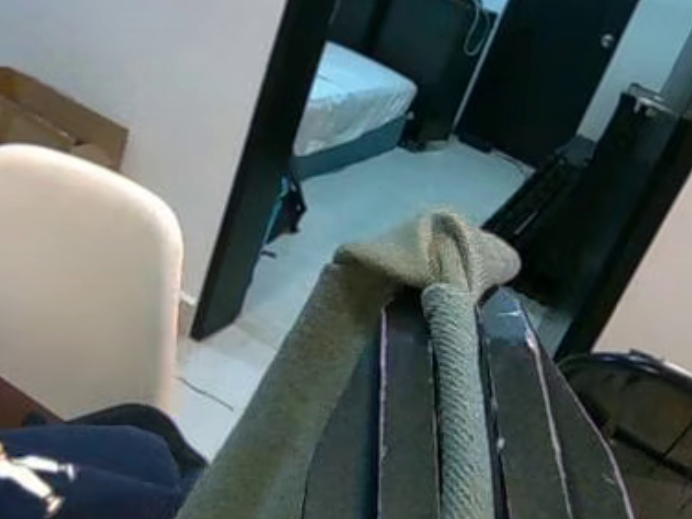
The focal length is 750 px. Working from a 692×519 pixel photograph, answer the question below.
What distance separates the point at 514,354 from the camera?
0.090 m

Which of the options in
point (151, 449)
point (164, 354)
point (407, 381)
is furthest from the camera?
point (164, 354)

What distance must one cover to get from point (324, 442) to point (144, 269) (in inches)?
24.39

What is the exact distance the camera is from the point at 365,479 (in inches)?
2.93

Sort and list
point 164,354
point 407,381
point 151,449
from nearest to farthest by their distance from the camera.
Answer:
1. point 407,381
2. point 151,449
3. point 164,354

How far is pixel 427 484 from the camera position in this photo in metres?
0.072

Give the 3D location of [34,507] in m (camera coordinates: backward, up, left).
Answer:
(-0.332, -0.105, 0.133)

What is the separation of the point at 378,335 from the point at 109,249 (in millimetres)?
623

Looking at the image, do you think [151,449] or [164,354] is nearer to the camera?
[151,449]

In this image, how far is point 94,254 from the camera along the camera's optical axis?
2.228 ft

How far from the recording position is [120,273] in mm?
675

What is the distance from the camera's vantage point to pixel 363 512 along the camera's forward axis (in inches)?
2.81

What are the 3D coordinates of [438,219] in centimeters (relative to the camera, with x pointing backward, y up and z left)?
(-11.1, 0.6, -1.4)

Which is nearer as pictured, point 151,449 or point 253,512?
point 253,512

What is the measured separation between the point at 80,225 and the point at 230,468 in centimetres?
62.6

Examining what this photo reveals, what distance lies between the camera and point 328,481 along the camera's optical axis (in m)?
0.075

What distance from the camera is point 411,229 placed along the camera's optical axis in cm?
11.0

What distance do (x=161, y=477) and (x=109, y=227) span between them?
1.122ft

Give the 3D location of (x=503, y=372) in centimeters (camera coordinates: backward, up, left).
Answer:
(-8.6, -1.3, -1.8)

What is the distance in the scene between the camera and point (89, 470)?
369 mm

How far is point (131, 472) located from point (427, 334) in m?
0.330
